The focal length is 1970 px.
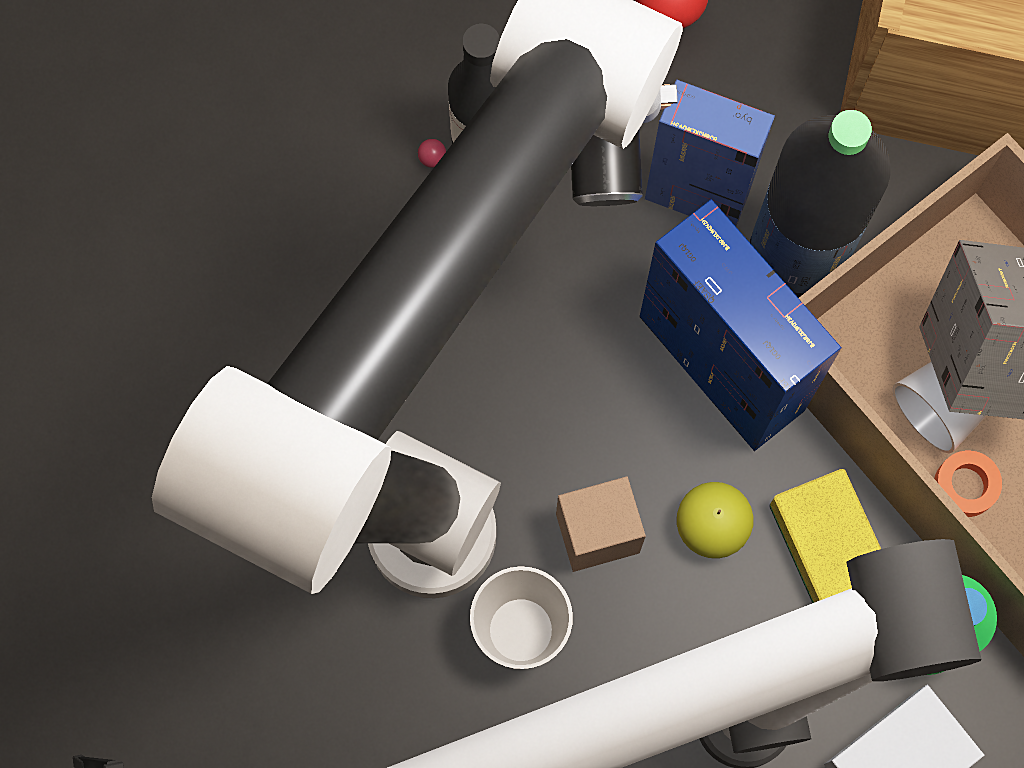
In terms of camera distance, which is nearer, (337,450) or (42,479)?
(337,450)

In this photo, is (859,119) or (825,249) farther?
(825,249)

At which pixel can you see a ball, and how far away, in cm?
(431,152), 178.3 cm

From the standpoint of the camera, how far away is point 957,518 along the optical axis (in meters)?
1.600

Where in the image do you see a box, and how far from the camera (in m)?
[706,152], 1.643 m

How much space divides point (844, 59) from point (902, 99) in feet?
0.387

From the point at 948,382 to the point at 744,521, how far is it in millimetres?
207

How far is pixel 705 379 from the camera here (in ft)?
5.633

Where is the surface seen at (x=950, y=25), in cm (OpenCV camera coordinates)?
(36.2, -29.6, 162.3)

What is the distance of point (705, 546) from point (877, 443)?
0.552 ft

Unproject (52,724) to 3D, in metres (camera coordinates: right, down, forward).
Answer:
(-0.391, 0.290, 1.676)

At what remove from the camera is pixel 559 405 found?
68.84 inches

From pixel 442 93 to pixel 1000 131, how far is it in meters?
0.507

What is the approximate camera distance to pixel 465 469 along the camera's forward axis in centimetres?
156.5

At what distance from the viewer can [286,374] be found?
101.8 cm

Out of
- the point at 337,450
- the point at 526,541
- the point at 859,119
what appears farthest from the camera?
the point at 526,541

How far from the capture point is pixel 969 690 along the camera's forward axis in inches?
66.28

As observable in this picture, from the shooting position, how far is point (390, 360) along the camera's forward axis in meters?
1.033

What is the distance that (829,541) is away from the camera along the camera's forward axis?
167.9 cm
